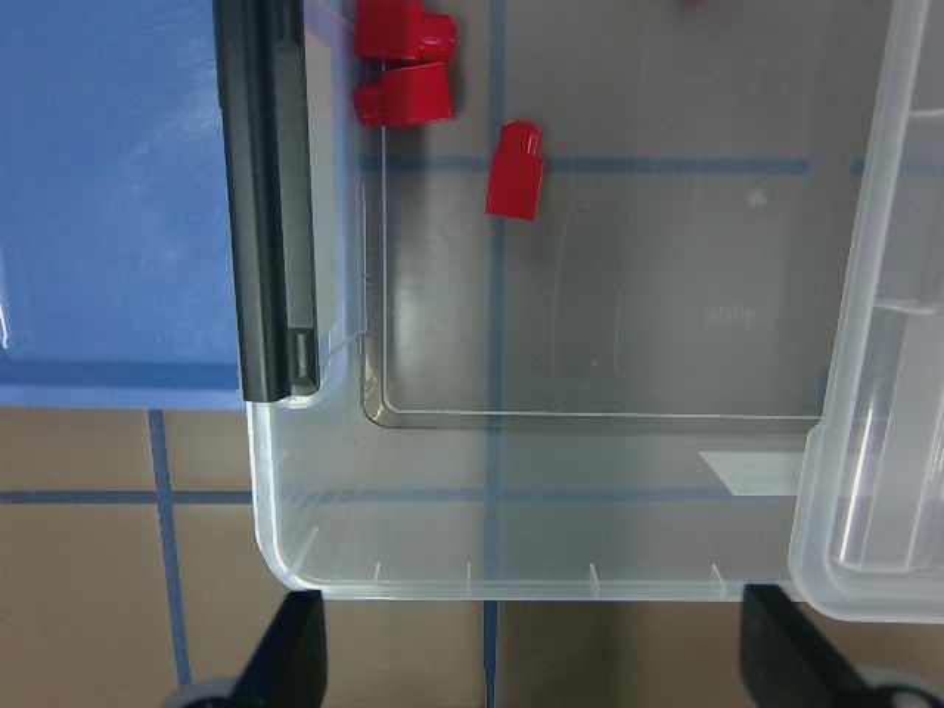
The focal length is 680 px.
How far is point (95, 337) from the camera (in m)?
0.47
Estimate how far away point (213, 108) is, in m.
0.43
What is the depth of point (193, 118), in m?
0.43
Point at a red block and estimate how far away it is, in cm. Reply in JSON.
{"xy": [516, 176], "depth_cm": 41.2}
